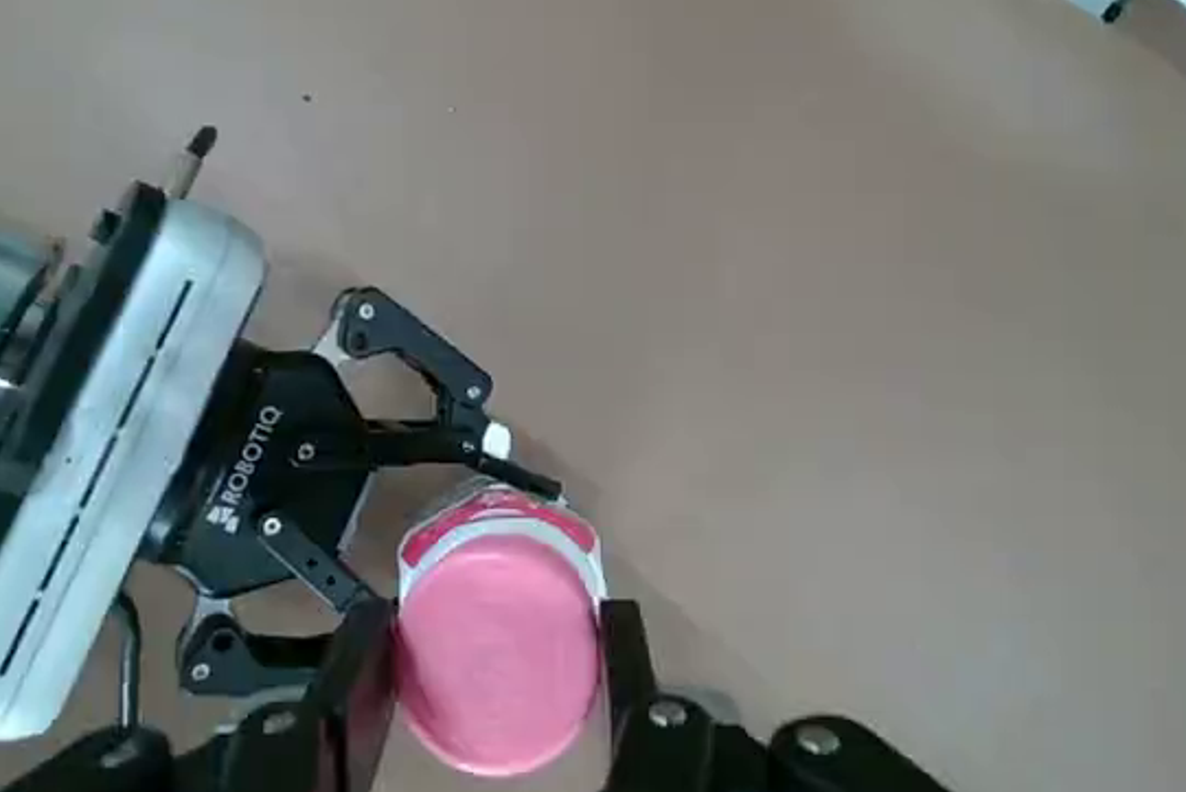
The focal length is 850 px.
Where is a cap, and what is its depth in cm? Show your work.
Position in the image: (494, 650)
Edge pixels: (498, 536), (498, 775)
Size in pixels = 775 - 536 = 239 px
Physical size ≈ 4.1 cm
Distance from the camera = focal length * physical size / size in pixels = 850 * 4.1 / 239 = 14.6 cm
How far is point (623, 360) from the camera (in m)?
0.376
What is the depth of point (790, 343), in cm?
37.6
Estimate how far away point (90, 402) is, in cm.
17.4
